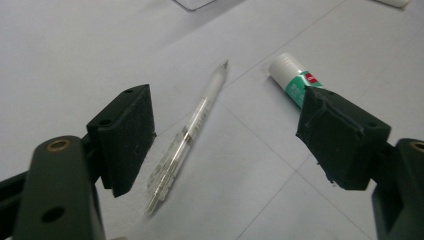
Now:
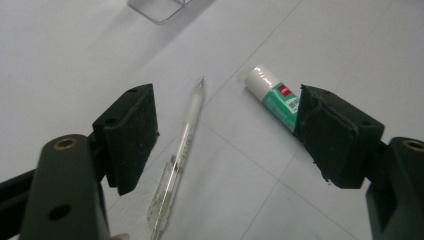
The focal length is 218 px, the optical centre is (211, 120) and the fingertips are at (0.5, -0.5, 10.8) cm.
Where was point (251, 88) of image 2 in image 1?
[275, 76]
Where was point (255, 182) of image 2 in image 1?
[270, 169]
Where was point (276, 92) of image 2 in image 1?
[303, 77]
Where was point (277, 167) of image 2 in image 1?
[295, 158]
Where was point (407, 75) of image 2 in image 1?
out of view
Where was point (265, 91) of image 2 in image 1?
[290, 77]
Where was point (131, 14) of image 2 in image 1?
[165, 1]
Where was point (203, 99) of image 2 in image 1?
[224, 80]
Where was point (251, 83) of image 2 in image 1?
[275, 70]
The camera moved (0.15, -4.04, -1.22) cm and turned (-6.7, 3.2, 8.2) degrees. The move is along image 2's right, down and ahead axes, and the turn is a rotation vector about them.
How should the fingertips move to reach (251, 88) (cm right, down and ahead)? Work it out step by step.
In image 1: (275, 76)
Lens distortion: small
Corrected for the turn = (275, 76) rotated by (6.7, -3.2, -8.2) degrees = (255, 41)
Shift in y = 41 - 88 = -47 px
Pixels from centre = 41 - 120 = -79 px
Depth = (focal length * move down - pixels from centre * move ahead) / shift = (218 * (-4.04) - (-79) * (-1.22)) / (-47) = (-880.72 - 96.38) / (-47) = -977.1 / (-47) = 20.8 cm
Right of the camera = (x - centre x) * depth / focal length = (251 - 211) * 20.8 / 218 = 3.8 cm
Down from the camera = (y - centre y) * depth / focal length = (88 - 120) * 20.8 / 218 = -3.1 cm
Offset = (right, down, depth) - fingertips = (3.8, -3.1, 20.8) - (0.5, -0.5, 10.8) = (3.3, -2.6, 10.0) cm
Between the fingers? no
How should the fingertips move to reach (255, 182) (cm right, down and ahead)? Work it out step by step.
In image 1: (270, 169)
Lens distortion: small
Corrected for the turn = (270, 169) rotated by (6.7, -3.2, -8.2) degrees = (261, 135)
Shift in y = 135 - 182 = -47 px
Pixels from centre = 135 - 120 = 15 px
Depth = (focal length * move down - pixels from centre * move ahead) / shift = (218 * (-4.04) - 15 * (-1.22)) / (-47) = (-880.72 - (-18.3)) / (-47) = -862.42 / (-47) = 18.3 cm
Right of the camera = (x - centre x) * depth / focal length = (255 - 211) * 18.3 / 218 = 3.7 cm
Down from the camera = (y - centre y) * depth / focal length = (182 - 120) * 18.3 / 218 = 5.2 cm
Offset = (right, down, depth) - fingertips = (3.7, 5.2, 18.3) - (0.5, -0.5, 10.8) = (3.2, 5.7, 7.5) cm
Between the fingers? no
